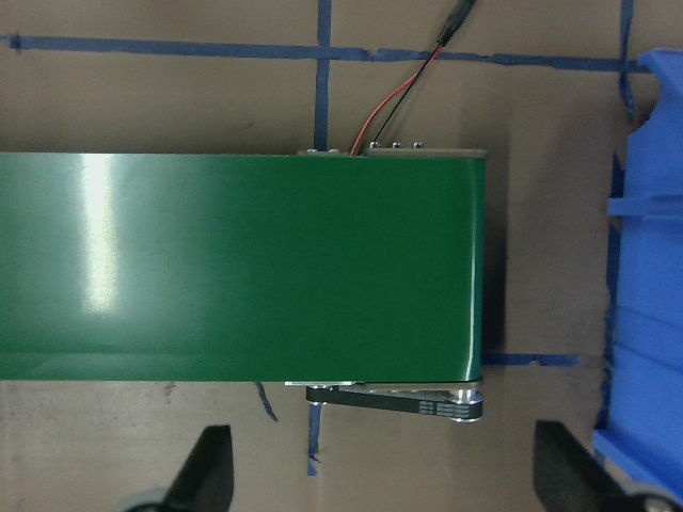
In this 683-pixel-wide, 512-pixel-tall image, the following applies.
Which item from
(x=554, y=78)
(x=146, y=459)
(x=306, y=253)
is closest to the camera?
(x=306, y=253)

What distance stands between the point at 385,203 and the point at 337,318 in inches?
3.14

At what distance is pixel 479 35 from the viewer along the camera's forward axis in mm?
366

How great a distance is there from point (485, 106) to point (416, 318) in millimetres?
171

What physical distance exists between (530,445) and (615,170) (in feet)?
0.733

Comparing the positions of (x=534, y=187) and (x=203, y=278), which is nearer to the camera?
(x=203, y=278)

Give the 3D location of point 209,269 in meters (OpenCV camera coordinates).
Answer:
(-0.086, 0.009, 0.319)

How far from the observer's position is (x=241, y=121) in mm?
376

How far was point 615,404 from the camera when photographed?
383 millimetres

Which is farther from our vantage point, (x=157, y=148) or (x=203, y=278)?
(x=157, y=148)

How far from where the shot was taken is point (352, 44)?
369 mm

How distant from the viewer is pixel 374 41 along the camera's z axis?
0.369 m

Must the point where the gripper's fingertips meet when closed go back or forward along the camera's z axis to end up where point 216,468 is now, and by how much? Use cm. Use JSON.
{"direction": "back", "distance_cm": 3.2}

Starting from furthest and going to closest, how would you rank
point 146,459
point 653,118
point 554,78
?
point 146,459, point 554,78, point 653,118

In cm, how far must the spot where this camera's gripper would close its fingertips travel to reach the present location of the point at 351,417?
24.7

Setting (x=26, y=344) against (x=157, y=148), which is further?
(x=157, y=148)

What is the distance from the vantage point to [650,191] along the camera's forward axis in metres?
0.340

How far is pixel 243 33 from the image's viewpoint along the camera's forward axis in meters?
0.370

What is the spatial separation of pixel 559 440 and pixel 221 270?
0.772ft

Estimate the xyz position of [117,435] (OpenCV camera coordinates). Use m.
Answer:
(-0.184, 0.146, 0.403)

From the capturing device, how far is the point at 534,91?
1.211ft

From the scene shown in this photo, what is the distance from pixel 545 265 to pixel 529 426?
129mm

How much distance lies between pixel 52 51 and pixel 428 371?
363mm

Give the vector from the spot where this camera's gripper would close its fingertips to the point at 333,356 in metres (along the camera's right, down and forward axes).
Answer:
(-0.018, 0.008, 0.161)

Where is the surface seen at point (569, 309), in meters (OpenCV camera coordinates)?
(0.174, 0.042, 0.383)

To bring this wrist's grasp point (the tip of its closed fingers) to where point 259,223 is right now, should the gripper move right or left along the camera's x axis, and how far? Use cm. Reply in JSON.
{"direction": "left", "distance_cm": 6.5}

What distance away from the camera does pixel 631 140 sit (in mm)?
366
